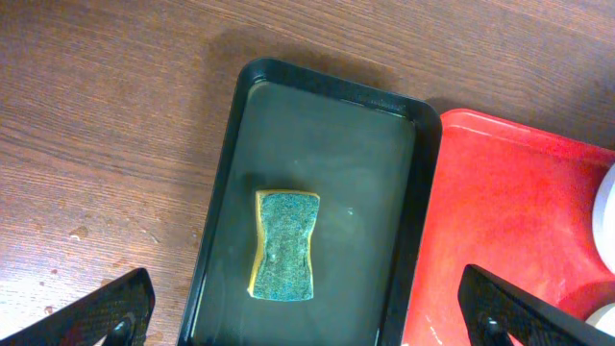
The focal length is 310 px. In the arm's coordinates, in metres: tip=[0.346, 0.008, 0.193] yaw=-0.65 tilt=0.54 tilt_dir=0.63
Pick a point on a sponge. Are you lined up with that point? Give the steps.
Sponge: at (286, 208)
Where the gripper would land: (271, 225)
Offset right in the picture ≈ 0.013 m
Offset up in the picture ≈ 0.015 m
Picture right, in the arm's axes = (cos(yaw), sin(yaw)) = (cos(-0.65), sin(-0.65)) = (0.796, -0.605)
Picture up, in the arm's axes = (-sin(yaw), cos(yaw)) = (0.605, 0.796)
Move = offset right * picture right + offset up * picture up = 0.013 * (0.796, -0.605) + 0.015 * (0.605, 0.796) = (0.019, 0.004) m
Goal = tip + move = (0.346, 0.008) + (0.019, 0.004) = (0.365, 0.012) m
Length of the move = sqrt(0.019^2 + 0.004^2) = 0.019 m
Lined up (within 0.02 m)? 0.019 < 0.02, so yes
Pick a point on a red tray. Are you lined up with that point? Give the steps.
Red tray: at (520, 176)
Where the gripper would land: (271, 225)
Offset right in the picture ≈ 0.277 m
Offset up in the picture ≈ 0.049 m
Picture right, in the arm's axes = (cos(yaw), sin(yaw)) = (cos(-0.65), sin(-0.65)) = (0.796, -0.605)
Picture up, in the arm's axes = (-sin(yaw), cos(yaw)) = (0.605, 0.796)
Move = offset right * picture right + offset up * picture up = 0.277 * (0.796, -0.605) + 0.049 * (0.605, 0.796) = (0.250, -0.129) m
Goal = tip + move = (0.346, 0.008) + (0.250, -0.129) = (0.596, -0.121) m
Length of the move = sqrt(0.250^2 + (-0.129)^2) = 0.281 m
Lined up (within 0.02 m)? 0.281 >= 0.02, so no
